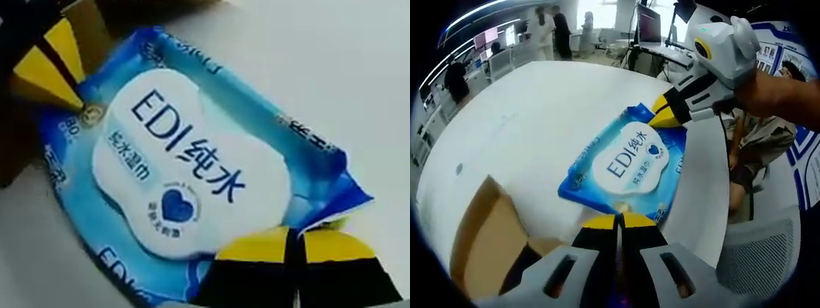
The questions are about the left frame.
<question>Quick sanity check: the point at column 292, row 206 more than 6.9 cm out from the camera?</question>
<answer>yes</answer>
